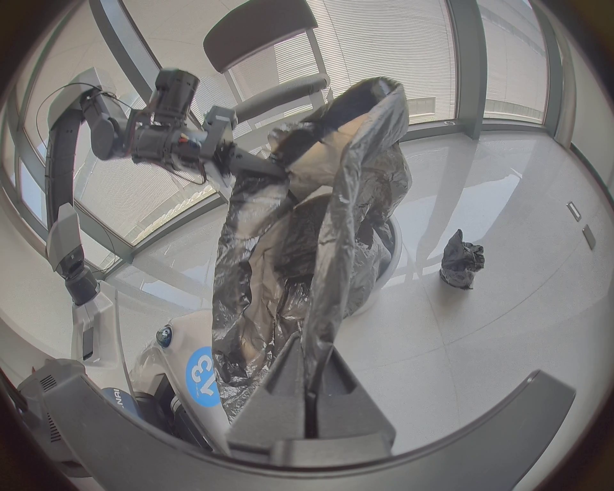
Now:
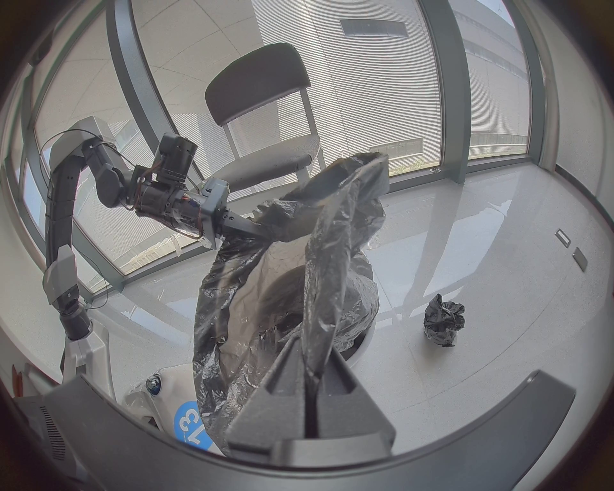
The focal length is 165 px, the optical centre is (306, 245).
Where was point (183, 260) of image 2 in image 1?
[192, 220]
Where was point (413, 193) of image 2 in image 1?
[426, 145]
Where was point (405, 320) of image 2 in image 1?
[421, 264]
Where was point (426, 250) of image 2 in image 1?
[440, 198]
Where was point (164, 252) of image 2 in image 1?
[170, 217]
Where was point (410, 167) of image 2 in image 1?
[423, 120]
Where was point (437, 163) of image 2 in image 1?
[452, 117]
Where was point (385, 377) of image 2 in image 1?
[401, 321]
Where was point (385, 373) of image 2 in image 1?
[401, 316]
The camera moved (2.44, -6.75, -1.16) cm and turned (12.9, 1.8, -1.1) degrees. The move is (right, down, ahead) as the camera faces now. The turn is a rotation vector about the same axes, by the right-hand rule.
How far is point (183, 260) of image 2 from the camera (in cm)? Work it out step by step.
Match in image 1: (192, 220)
Lens distortion: too large to triangulate
Estimated depth ~ 102.8 cm
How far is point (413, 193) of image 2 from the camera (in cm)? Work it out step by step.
Match in image 1: (426, 145)
Lens distortion: too large to triangulate
Estimated depth ~ 79.5 cm
